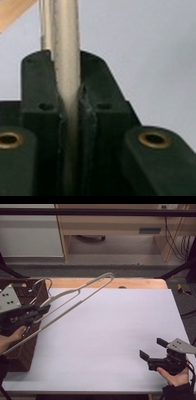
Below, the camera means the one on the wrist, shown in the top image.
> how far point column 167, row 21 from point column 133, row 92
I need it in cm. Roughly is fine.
Roughly 16 centimetres in a straight line.
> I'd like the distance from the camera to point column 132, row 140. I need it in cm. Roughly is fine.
It's roughly 7 centimetres from the lens.
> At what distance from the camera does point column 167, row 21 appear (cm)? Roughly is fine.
Depth: 59 centimetres.
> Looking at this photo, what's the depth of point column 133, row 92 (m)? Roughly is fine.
I'd say 0.50 metres.
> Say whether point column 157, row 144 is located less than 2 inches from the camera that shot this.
no
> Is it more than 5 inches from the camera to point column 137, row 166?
no
